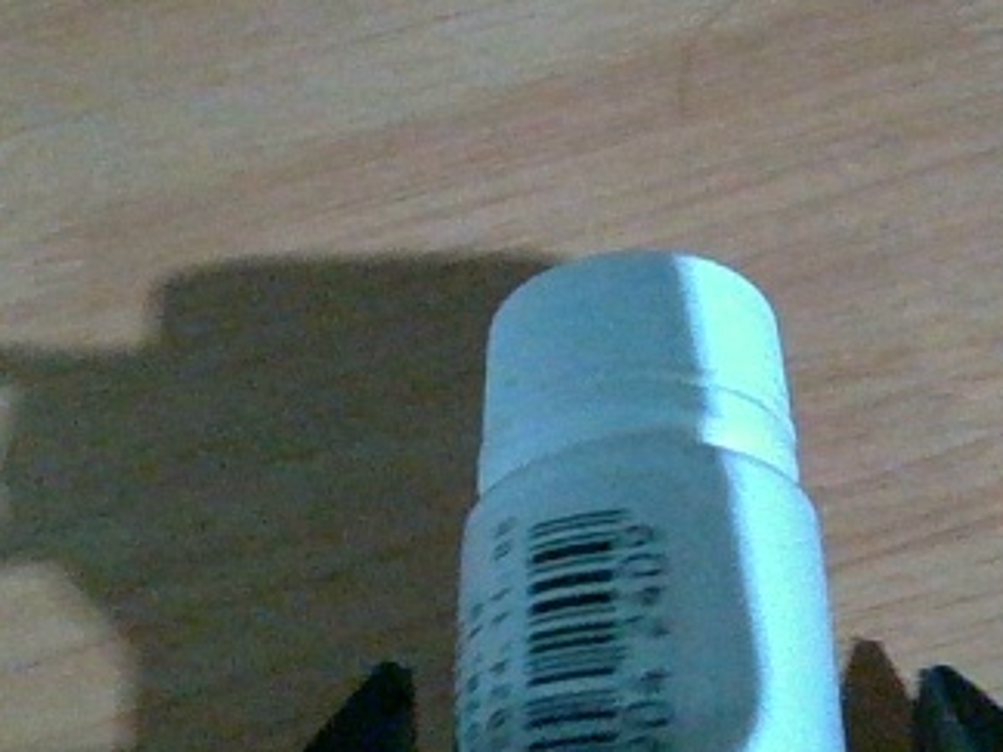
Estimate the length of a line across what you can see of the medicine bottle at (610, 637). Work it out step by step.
Physical size ~ 2.8 cm
Opposite edges: (459, 637), (831, 637)
Apparent size = 831 - 459 = 372 px
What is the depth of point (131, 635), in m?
0.121
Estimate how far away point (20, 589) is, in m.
0.125
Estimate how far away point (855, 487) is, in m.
0.121
